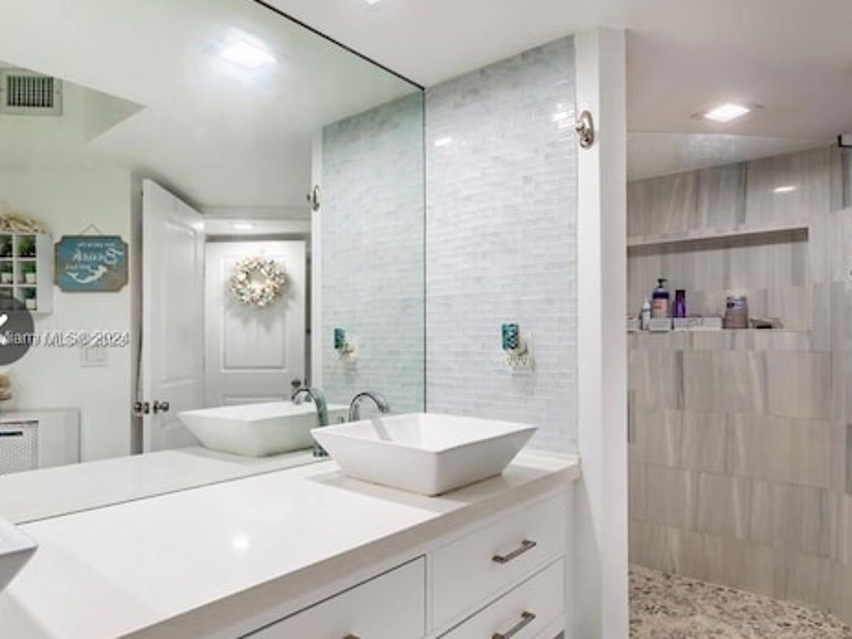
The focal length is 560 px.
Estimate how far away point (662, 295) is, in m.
2.898
